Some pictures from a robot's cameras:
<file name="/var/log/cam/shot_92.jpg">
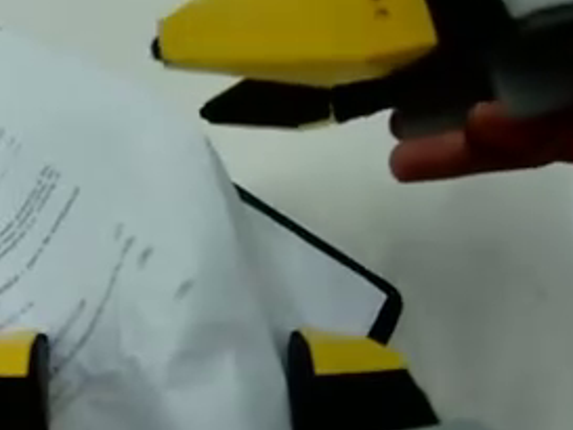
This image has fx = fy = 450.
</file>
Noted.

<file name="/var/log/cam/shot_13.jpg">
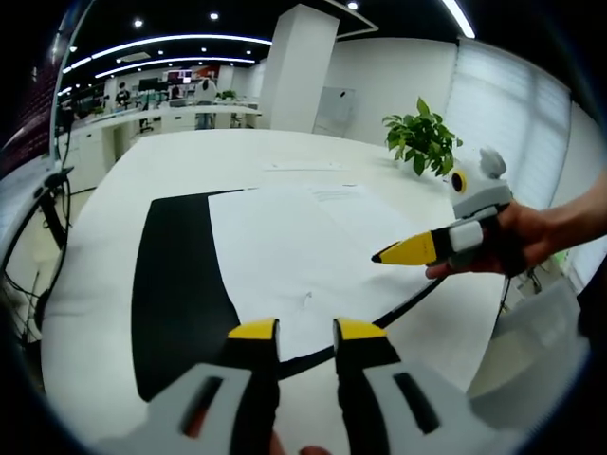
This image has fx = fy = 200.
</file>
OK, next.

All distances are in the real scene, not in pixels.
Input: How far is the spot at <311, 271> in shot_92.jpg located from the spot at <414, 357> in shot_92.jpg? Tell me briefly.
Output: Straight line: 0.056 metres.
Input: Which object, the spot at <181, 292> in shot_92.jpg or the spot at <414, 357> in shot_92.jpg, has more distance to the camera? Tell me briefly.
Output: The spot at <414, 357> in shot_92.jpg.
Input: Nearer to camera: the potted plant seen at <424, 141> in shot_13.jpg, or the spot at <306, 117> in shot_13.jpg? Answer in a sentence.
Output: That would be the potted plant seen at <424, 141> in shot_13.jpg.
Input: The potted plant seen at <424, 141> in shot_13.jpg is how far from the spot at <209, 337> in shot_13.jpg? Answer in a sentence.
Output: I get 0.956 metres.
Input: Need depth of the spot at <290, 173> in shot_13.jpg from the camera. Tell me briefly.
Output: Approximately 0.485 metres.
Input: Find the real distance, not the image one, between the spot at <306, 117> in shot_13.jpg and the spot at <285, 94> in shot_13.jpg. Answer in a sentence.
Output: I get 0.550 metres.
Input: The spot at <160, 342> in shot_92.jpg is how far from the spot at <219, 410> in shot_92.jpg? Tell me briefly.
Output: Approximately 0.028 metres.
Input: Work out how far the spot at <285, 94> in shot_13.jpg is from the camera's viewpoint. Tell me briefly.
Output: Maybe 2.318 metres.
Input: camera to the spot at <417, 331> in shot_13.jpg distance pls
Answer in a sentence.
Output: That's 0.186 metres.
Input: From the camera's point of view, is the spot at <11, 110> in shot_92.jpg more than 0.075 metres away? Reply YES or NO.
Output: YES.
